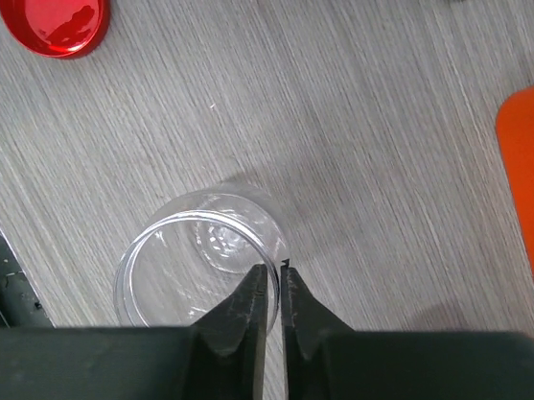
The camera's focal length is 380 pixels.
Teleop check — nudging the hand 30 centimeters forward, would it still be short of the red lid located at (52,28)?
no
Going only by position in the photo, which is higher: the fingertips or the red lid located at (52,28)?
the red lid located at (52,28)
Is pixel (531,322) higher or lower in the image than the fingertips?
lower
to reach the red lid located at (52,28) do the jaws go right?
no
